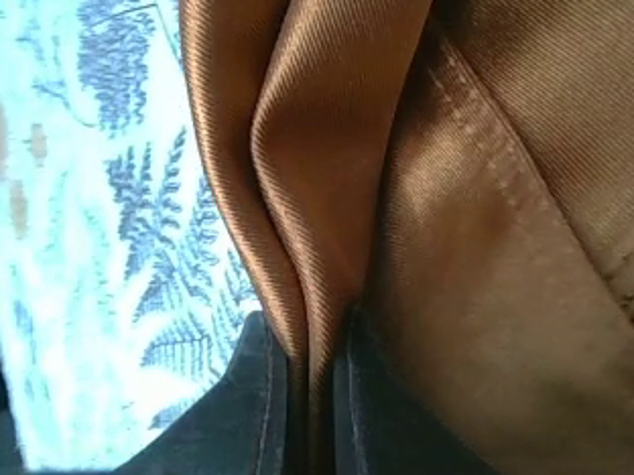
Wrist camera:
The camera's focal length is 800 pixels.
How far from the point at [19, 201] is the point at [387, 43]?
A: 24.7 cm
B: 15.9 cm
A
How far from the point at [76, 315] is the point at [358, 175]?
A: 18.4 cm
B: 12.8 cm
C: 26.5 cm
A
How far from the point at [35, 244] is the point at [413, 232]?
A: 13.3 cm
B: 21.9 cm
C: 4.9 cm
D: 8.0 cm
B
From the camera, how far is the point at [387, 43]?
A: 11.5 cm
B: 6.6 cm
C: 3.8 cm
A
